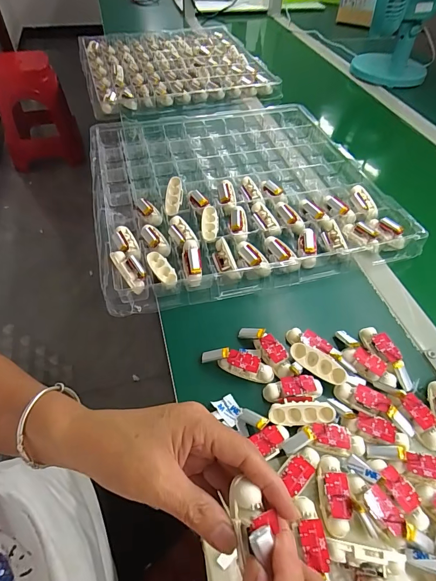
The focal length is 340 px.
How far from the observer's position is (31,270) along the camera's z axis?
5.022 feet

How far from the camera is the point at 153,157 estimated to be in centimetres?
68.4

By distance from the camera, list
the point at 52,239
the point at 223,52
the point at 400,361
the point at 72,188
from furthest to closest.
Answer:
the point at 72,188 → the point at 52,239 → the point at 223,52 → the point at 400,361

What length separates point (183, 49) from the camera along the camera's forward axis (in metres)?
1.016

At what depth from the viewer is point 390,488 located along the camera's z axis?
31.5 cm

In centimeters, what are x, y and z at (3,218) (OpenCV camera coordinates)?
(-103.4, -34.6, 162.7)

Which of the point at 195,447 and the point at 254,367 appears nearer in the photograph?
the point at 195,447

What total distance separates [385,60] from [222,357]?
106.0 centimetres

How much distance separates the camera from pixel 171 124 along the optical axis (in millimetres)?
714

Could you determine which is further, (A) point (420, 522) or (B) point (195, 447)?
(A) point (420, 522)

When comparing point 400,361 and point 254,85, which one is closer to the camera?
point 400,361

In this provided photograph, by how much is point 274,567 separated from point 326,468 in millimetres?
167

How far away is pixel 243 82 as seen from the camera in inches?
34.21

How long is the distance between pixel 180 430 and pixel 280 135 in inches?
26.66

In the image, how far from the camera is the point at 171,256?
19.71 inches

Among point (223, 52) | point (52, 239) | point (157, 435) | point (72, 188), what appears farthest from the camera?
point (72, 188)

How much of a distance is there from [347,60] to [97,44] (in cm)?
80.3

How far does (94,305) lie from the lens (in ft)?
4.258

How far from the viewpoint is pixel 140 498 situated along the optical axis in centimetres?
20.4

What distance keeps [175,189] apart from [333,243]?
265 mm

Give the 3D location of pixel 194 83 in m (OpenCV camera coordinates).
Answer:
(-0.059, -0.519, 0.856)

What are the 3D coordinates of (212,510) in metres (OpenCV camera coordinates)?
(-0.003, 0.134, 0.210)

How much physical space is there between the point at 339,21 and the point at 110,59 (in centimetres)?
93.3
